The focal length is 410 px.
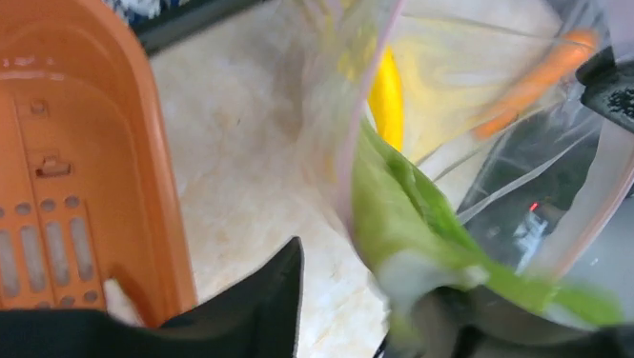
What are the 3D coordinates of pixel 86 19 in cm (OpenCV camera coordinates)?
(-12.1, -8.4, 23.0)

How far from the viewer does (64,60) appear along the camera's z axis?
1.028 feet

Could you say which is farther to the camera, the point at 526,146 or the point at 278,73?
the point at 526,146

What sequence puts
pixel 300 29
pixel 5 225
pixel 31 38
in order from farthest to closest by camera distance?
1. pixel 300 29
2. pixel 5 225
3. pixel 31 38

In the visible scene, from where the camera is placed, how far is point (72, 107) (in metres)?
0.344

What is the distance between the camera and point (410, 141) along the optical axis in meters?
0.472

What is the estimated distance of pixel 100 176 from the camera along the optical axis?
34.8 cm

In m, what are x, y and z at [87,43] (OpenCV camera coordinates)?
(-0.138, -0.082, 0.264)

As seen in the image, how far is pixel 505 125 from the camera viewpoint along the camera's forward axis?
51.3cm

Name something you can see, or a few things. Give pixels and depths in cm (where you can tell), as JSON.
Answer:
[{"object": "orange slotted basket", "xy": [52, 133], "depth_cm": 33.9}, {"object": "green stalks", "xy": [406, 209]}]

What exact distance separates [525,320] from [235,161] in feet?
1.171

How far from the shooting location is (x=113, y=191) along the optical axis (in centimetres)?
35.1

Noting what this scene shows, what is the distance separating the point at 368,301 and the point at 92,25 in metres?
0.347

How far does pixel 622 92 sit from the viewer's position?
10.1 cm

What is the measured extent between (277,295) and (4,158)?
1.065 feet

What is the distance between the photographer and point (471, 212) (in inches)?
19.37

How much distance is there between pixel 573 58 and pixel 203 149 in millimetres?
486

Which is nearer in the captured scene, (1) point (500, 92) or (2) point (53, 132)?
(2) point (53, 132)
